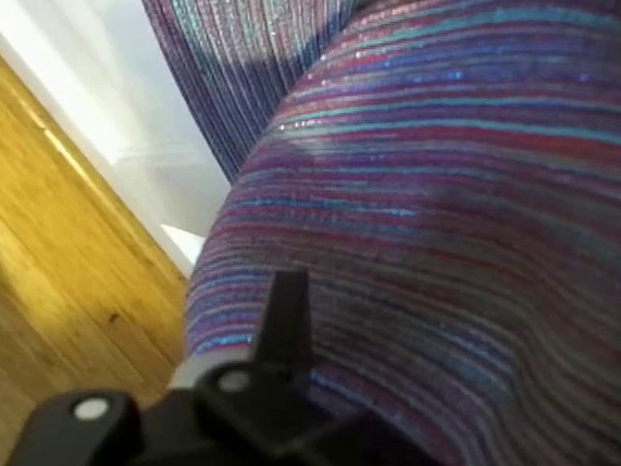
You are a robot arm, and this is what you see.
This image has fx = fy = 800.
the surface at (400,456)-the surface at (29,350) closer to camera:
the surface at (400,456)
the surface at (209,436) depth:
0.1 m
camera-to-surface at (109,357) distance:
1.4 m
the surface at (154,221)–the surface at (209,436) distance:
1.2 m
